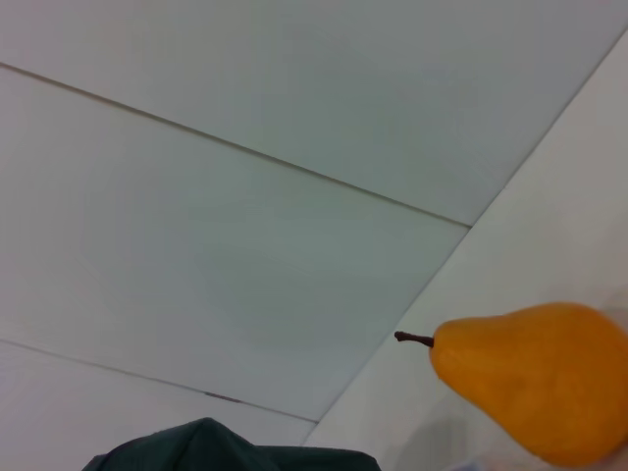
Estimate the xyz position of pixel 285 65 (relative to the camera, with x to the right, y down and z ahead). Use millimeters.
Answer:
(-25, -121, 416)

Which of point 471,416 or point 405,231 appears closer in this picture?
point 471,416

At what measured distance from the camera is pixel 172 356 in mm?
683

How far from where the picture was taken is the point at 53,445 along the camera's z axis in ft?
2.922

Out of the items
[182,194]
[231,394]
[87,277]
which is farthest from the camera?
[231,394]

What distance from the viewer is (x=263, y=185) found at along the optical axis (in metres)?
0.491

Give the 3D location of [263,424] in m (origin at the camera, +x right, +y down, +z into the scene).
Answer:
(-0.074, 0.241, 0.771)

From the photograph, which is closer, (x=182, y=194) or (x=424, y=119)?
(x=424, y=119)

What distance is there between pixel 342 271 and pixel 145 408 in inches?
15.07

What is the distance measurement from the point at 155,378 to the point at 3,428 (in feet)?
1.034

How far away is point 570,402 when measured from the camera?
256mm

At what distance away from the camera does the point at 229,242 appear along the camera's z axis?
541 millimetres

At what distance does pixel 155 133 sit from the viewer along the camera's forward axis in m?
0.465

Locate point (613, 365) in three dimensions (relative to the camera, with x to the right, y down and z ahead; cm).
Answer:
(12.6, 5.5, 25.8)

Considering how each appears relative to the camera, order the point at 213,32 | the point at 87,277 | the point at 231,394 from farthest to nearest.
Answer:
the point at 231,394, the point at 87,277, the point at 213,32

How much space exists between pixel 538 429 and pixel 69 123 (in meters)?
0.394

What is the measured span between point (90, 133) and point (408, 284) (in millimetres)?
305

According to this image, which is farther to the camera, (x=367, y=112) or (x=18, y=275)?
(x=18, y=275)

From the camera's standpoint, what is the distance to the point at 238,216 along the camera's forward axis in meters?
0.518

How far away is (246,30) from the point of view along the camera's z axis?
1.317ft

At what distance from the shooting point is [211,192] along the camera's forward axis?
50.2 centimetres

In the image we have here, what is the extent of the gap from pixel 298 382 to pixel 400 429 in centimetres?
20.5

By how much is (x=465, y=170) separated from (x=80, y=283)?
0.394 m
